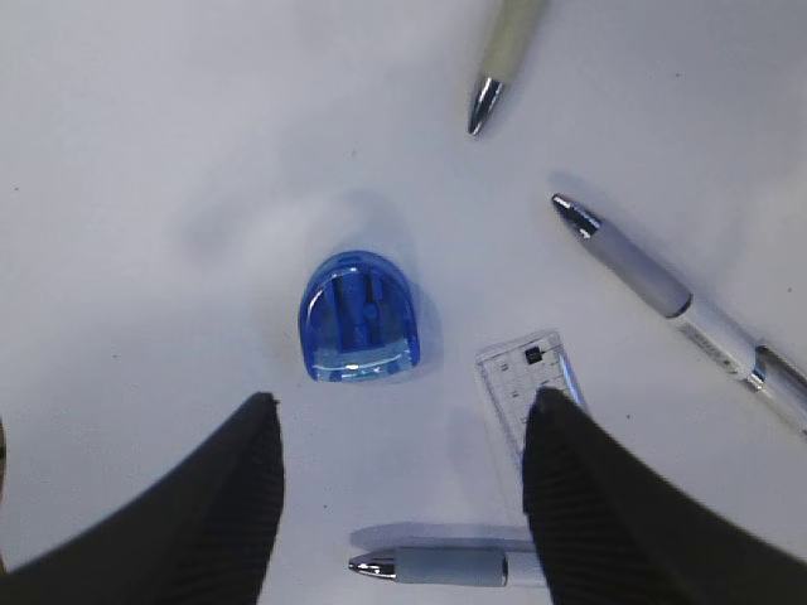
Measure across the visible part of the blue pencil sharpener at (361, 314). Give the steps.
Actual size ≈ 3.5 cm
Endpoints: (299, 325), (412, 306)
Size in pixels = √((412 − 299)² + (325 − 306)²) = 115 px
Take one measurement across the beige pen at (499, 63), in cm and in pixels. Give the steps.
Actual size ≈ 1.0 cm
Endpoints: (484, 58), (517, 70)
Size in pixels = √((517 − 484)² + (70 − 58)²) = 35 px
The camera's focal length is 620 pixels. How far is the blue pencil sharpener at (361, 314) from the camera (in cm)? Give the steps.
Distance from the camera = focal length × actual size / size in pixels = 620 × 3.5 / 115 = 18.9 cm
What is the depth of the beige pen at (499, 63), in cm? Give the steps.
Distance from the camera = focal length × actual size / size in pixels = 620 × 1.0 / 35 = 17.7 cm
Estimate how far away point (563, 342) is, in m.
0.21
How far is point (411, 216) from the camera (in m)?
0.20
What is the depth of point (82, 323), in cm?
20.3
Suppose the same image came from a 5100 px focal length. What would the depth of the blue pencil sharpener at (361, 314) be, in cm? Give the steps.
Distance from the camera = focal length × actual size / size in pixels = 5100 × 3.5 / 115 = 155.2 cm
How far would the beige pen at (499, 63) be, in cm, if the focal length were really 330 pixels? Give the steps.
Distance from the camera = focal length × actual size / size in pixels = 330 × 1.0 / 35 = 9.4 cm
